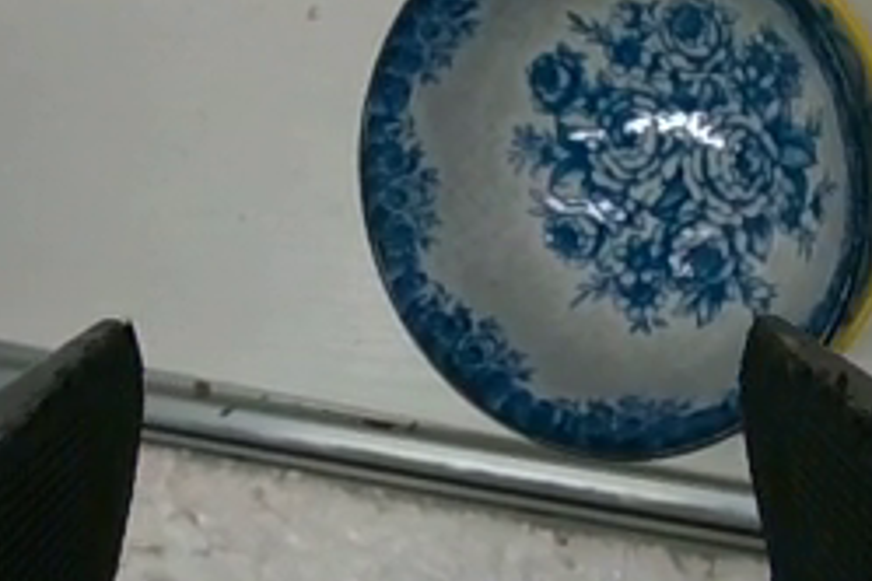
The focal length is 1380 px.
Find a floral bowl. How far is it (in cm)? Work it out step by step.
Pixel: (635, 166)
Edge pixels: (410, 332), (836, 1)
Size in pixels = √((836 - 410)² + (332 - 1)²) = 539 px
Real size ≈ 11.8 cm
Depth = focal length · real size / size in pixels = 1380 · 11.8 / 539 = 30.2 cm
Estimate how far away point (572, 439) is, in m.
0.29
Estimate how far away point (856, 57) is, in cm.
27.4
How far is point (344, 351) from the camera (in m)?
0.40
